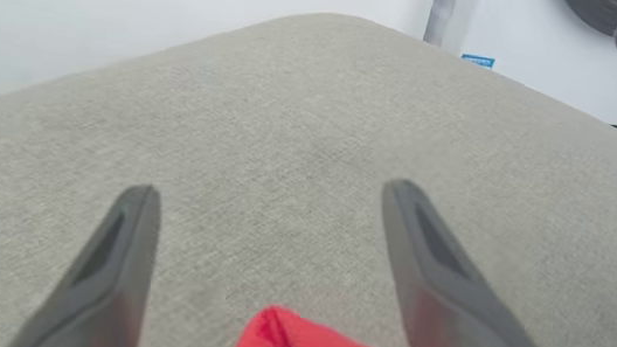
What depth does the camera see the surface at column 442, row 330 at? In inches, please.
3.1 in
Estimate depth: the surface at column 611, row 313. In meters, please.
0.297 m
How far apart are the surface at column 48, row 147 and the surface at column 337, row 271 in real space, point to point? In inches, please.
6.9 in
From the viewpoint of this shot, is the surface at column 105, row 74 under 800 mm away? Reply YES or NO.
YES
